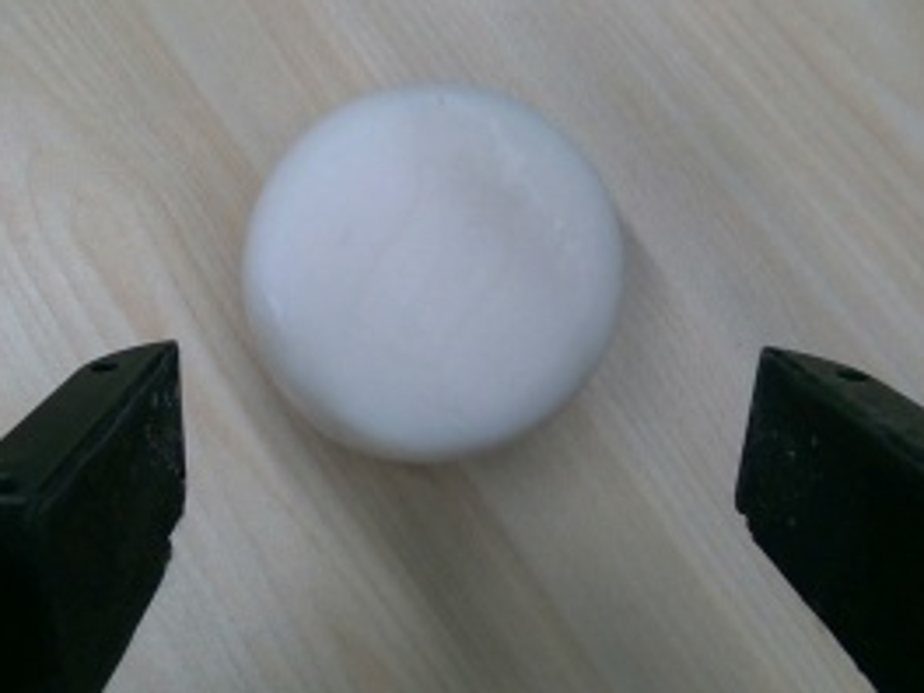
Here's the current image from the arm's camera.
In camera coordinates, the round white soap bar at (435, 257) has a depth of 0.122 metres.
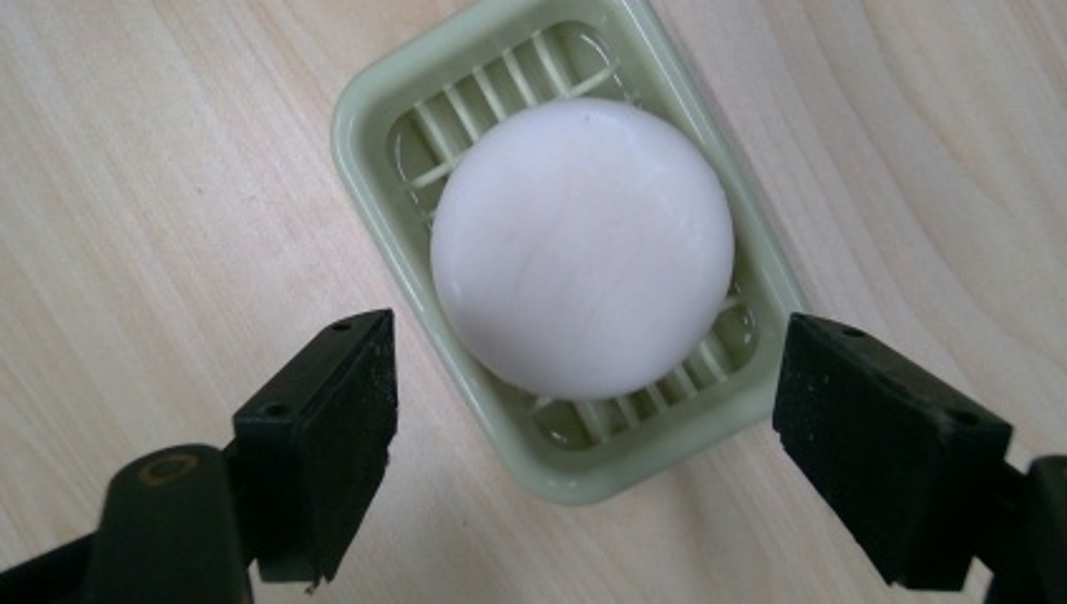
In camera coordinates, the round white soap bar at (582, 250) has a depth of 0.111 metres.
